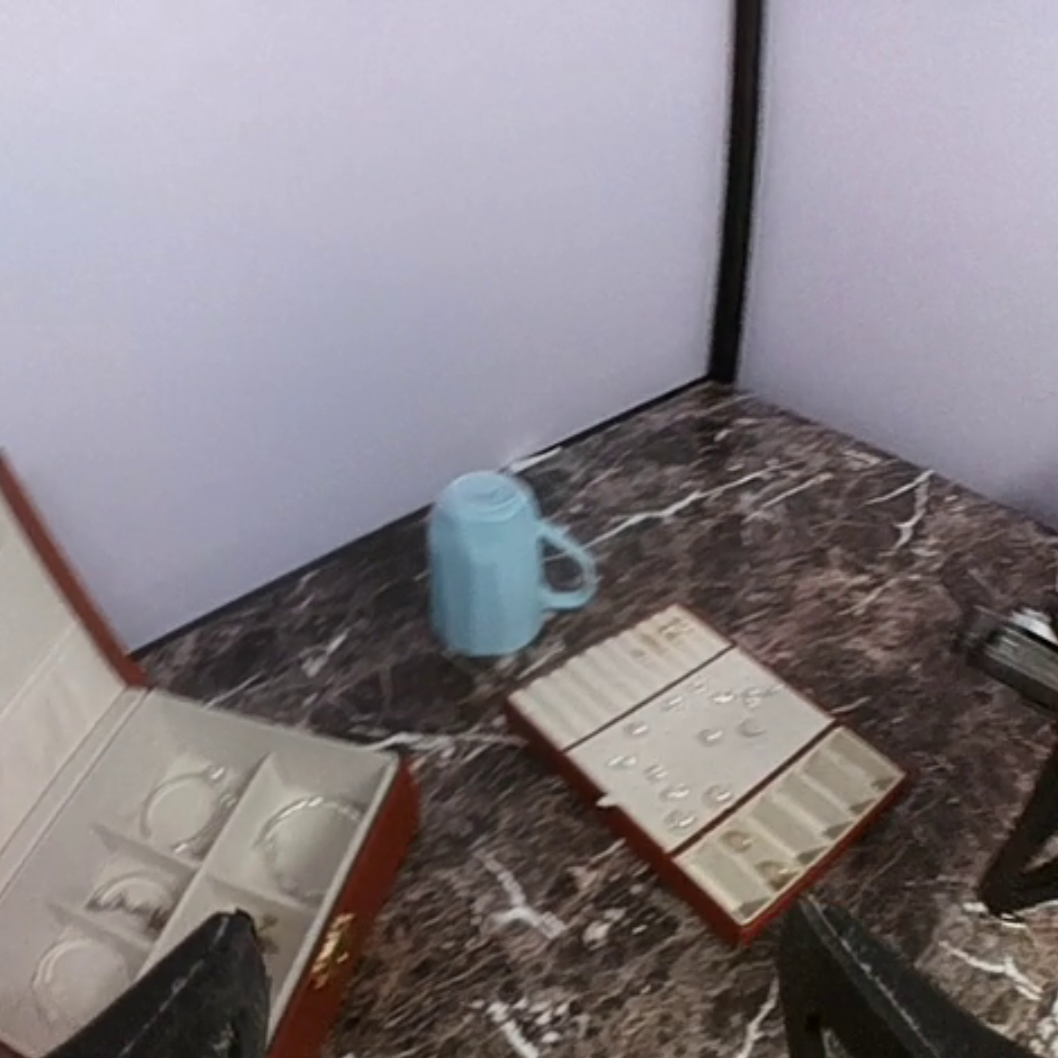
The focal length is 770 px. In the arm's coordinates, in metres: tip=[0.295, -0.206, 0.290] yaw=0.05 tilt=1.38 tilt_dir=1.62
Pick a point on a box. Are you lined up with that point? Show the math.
Box: pixel (28, 816)
Spot straight below the gripper: below the image
Gap right in the image ≈ -0.270 m
Gap up in the image ≈ 0.158 m
Image right, in the arm's axes = (cos(yaw), sin(yaw)) = (cos(0.05), sin(0.05)) = (0.999, 0.050)
Image up, in the arm's axes = (-sin(yaw), cos(yaw)) = (-0.050, 0.999)
Move = gap right × image right + gap up × image up = -0.270 × (0.999, 0.050) + 0.158 × (-0.050, 0.999) = (-0.278, 0.144) m
Goal = tip + move = (0.295, -0.206) + (-0.278, 0.144) = (0.017, -0.062) m
Distance to move = √((-0.278)² + 0.144²) = 0.313 m
Lined up (within 0.02 m)? 0.313 ≥ 0.02, so no
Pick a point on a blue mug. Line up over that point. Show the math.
Blue mug: pixel (489, 534)
Spot straight below the gripper: below the image
Gap right in the image ≈ -0.018 m
Gap up in the image ≈ 0.360 m
Image right, in the arm's axes = (cos(yaw), sin(yaw)) = (cos(0.05), sin(0.05)) = (0.999, 0.050)
Image up, in the arm's axes = (-sin(yaw), cos(yaw)) = (-0.050, 0.999)
Move = gap right × image right + gap up × image up = -0.018 × (0.999, 0.050) + 0.360 × (-0.050, 0.999) = (-0.036, 0.359) m
Goal = tip + move = (0.295, -0.206) + (-0.036, 0.359) = (0.259, 0.153) m
Distance to move = √((-0.036)² + 0.359²) = 0.361 m
Lined up already (within 0.02 m)? 0.361 ≥ 0.02, so no
